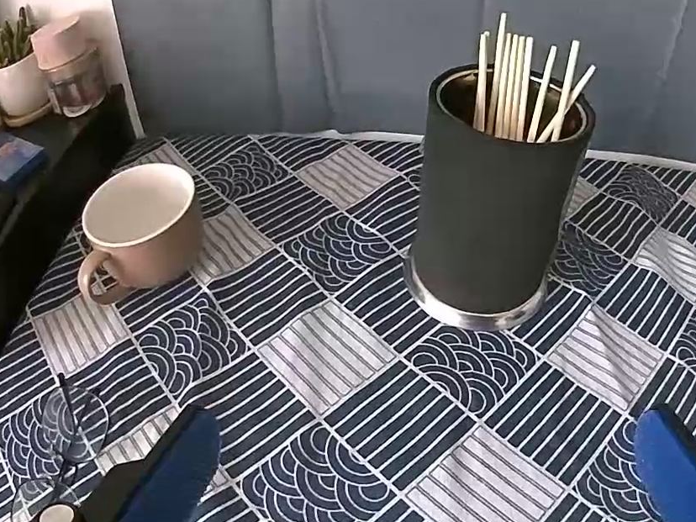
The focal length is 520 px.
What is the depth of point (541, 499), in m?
0.299
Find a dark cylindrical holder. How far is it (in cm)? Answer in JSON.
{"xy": [493, 197], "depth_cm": 30.8}
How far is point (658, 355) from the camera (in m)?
0.383
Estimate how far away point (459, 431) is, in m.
0.330
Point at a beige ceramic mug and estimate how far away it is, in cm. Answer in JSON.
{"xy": [124, 223], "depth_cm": 38.1}
